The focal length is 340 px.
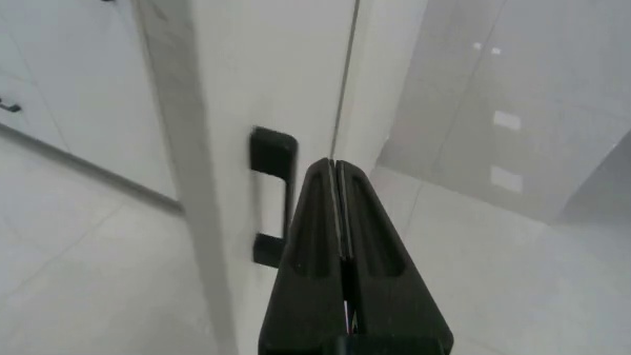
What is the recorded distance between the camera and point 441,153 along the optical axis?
40.34 inches

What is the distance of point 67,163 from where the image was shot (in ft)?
3.141

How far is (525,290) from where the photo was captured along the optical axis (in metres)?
0.890

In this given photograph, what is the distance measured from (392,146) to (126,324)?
0.853 meters

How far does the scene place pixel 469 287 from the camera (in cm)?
88.3

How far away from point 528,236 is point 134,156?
1114mm

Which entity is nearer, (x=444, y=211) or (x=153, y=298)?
(x=153, y=298)

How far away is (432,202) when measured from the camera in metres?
1.108

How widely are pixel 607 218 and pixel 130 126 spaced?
56.39 inches

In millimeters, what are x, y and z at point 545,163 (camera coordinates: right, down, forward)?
(616, -37, 920)

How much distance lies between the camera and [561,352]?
2.542ft

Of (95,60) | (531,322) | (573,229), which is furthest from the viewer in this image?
(573,229)

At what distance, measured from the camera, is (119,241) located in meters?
0.897

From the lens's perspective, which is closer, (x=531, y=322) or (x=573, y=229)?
(x=531, y=322)

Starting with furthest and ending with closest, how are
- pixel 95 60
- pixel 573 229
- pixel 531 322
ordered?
pixel 573 229 > pixel 531 322 > pixel 95 60

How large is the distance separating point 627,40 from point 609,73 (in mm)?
69

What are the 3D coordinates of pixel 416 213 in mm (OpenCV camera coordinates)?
(318, 112, 1072)

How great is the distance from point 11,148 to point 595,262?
1.902 metres

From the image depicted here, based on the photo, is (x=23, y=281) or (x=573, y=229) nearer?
(x=23, y=281)

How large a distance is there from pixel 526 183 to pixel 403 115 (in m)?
0.394

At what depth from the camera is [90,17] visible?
57.9 centimetres

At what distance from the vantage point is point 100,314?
0.745 metres

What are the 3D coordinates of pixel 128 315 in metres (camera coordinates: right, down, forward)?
(-0.416, 0.308, 0.748)
